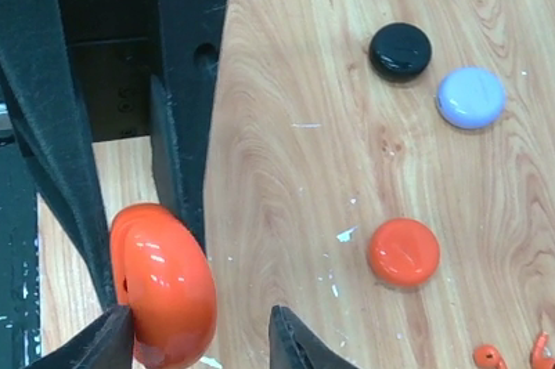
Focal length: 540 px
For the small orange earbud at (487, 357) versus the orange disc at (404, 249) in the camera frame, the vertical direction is down.
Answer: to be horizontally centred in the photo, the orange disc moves left.
